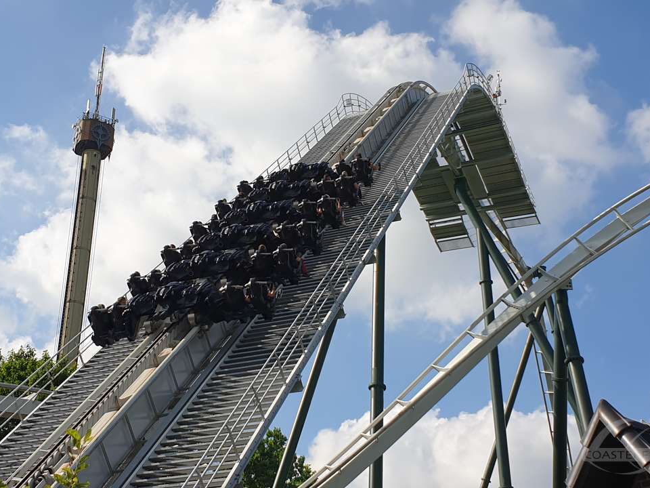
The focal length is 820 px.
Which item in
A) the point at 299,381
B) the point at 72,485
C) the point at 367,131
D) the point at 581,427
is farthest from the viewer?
the point at 367,131

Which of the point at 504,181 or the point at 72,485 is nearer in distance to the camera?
the point at 72,485

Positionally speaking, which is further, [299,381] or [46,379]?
[46,379]

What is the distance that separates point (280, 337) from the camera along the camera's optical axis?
13.3m

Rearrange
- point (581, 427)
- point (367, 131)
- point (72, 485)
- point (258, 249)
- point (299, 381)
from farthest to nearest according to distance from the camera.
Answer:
point (367, 131)
point (581, 427)
point (258, 249)
point (299, 381)
point (72, 485)

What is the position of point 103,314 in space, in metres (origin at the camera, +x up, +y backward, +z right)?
(-1.24, -14.28, -3.89)

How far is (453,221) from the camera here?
27206mm

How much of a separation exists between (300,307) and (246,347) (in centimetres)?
133

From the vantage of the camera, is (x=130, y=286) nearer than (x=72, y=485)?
No

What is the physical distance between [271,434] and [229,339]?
2081 cm

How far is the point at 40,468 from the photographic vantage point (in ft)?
33.5

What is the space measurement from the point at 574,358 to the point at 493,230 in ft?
30.0

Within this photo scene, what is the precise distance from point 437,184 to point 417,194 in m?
0.82

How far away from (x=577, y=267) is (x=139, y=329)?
751 centimetres

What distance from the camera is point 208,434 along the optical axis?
10969 millimetres

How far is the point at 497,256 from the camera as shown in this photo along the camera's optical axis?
2219 centimetres

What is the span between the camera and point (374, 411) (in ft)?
56.0

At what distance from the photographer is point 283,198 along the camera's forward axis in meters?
18.4

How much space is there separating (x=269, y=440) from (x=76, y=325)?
1195 centimetres

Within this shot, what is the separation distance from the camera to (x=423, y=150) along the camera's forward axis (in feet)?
65.9

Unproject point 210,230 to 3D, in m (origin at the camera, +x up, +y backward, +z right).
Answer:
(0.31, -17.96, -2.52)

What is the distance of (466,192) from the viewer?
78.6 feet

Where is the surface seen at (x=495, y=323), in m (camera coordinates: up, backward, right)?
(-1.19, -12.37, 2.54)
